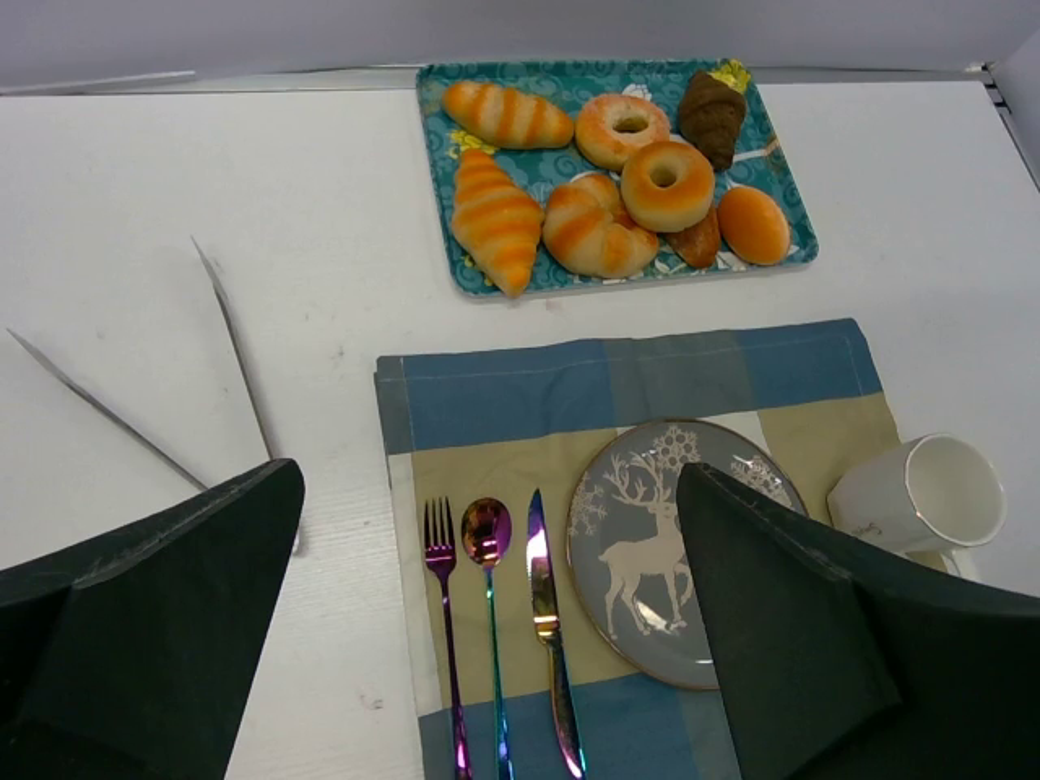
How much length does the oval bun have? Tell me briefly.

Roughly 8.3 cm at its longest.

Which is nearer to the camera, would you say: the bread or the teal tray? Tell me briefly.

The closer one is the bread.

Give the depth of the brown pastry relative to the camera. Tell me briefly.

Looks like 63.4 cm.

